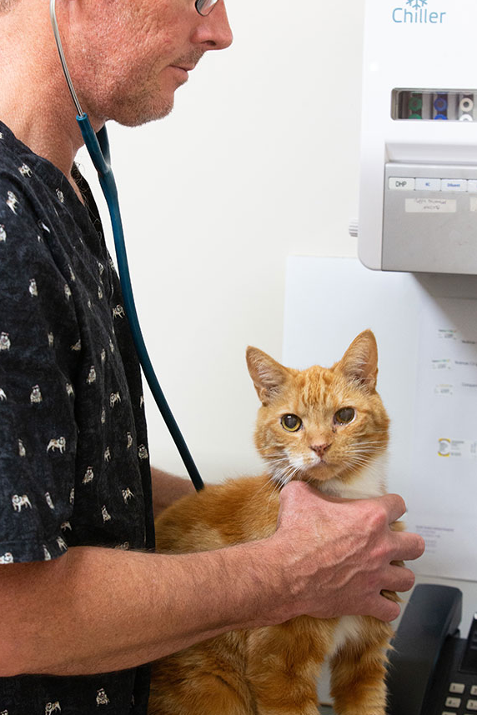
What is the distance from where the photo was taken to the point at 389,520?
1.08 m

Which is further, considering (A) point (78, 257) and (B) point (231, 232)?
(B) point (231, 232)

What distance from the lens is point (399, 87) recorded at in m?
1.21

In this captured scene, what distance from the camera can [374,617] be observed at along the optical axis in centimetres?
111

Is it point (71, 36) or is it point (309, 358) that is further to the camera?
point (309, 358)

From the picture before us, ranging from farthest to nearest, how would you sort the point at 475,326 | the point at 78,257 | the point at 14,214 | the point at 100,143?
1. the point at 475,326
2. the point at 100,143
3. the point at 78,257
4. the point at 14,214

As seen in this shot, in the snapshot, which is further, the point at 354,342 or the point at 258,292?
the point at 258,292

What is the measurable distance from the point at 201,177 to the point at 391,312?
17.4 inches

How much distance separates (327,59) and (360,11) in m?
0.10

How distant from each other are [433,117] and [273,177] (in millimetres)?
464

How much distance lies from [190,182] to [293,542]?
2.99ft

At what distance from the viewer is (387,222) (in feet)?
3.99

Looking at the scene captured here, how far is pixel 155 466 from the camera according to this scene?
68.7 inches

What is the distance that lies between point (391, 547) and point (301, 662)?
0.19 metres

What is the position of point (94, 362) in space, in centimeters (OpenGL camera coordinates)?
(-14, -1, -85)

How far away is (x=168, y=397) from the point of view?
174 cm

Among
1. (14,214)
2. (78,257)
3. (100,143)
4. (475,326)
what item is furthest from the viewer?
(475,326)

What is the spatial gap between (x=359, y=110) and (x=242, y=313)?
427mm

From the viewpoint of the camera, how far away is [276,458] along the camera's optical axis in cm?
120

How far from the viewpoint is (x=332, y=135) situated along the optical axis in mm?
1606

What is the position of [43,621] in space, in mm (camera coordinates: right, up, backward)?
(-169, -229, -763)

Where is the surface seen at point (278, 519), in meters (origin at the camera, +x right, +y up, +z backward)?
(0.05, -0.20, -1.06)

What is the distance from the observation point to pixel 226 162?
1.66 m
